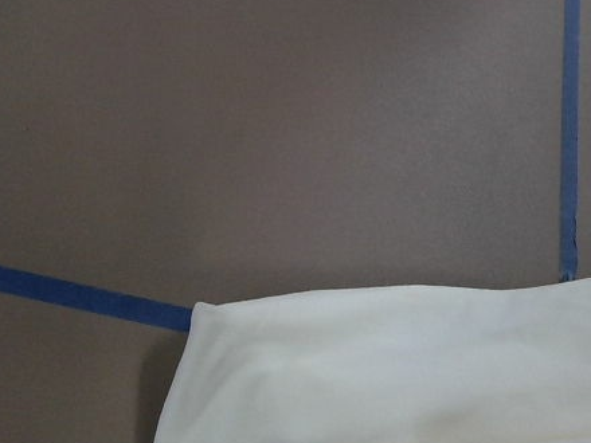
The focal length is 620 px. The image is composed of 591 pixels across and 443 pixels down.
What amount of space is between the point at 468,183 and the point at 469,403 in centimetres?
10.7

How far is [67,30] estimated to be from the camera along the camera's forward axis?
28.9cm

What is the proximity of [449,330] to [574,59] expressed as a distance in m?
0.186

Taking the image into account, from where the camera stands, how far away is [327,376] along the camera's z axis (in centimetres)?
25.3

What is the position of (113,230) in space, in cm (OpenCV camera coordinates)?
(-7.8, 0.4, 26.7)

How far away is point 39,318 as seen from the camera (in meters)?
0.250

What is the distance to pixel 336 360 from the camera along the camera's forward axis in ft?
0.838

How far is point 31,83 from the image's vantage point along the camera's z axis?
0.278 metres

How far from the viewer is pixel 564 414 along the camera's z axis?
277 millimetres

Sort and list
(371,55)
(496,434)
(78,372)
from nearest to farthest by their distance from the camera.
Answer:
(78,372) < (496,434) < (371,55)

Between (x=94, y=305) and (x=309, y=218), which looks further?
(x=309, y=218)

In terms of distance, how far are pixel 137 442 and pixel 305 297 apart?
8.7 cm

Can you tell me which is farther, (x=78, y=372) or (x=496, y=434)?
(x=496, y=434)

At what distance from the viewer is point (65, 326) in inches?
9.89

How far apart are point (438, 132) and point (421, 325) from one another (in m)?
0.105

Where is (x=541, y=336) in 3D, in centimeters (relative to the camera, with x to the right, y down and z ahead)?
(11.1, 5.2, 28.4)

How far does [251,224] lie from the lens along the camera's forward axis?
281 millimetres

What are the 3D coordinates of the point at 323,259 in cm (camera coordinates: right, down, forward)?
(1.2, 1.7, 28.3)

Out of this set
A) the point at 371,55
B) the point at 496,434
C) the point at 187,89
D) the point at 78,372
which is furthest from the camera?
the point at 371,55

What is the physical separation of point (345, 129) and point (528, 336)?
128mm

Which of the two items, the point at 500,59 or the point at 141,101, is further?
the point at 500,59

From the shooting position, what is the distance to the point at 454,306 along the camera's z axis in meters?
0.272

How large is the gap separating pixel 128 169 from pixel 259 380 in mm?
109
